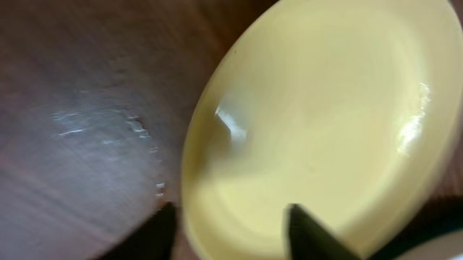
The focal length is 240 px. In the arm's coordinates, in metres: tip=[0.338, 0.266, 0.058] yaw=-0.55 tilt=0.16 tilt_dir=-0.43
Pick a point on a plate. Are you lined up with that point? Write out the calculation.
Plate: pixel (322, 130)
Where the gripper would land: (217, 149)
Offset right in the picture ≈ 0.067 m
Offset up in the picture ≈ 0.008 m
Picture right, in the arm's axes = (cos(yaw), sin(yaw)) = (cos(-0.55), sin(-0.55)) = (0.853, -0.523)
Picture up, in the arm's axes = (-sin(yaw), cos(yaw)) = (0.523, 0.853)
Move = offset right * picture right + offset up * picture up = 0.067 * (0.853, -0.523) + 0.008 * (0.523, 0.853) = (0.061, -0.028) m
Goal = tip + move = (0.338, 0.266) + (0.061, -0.028) = (0.399, 0.238) m
Length of the move = sqrt(0.061^2 + (-0.028)^2) = 0.067 m
Lined up (within 0.02 m)? 0.067 >= 0.02, so no
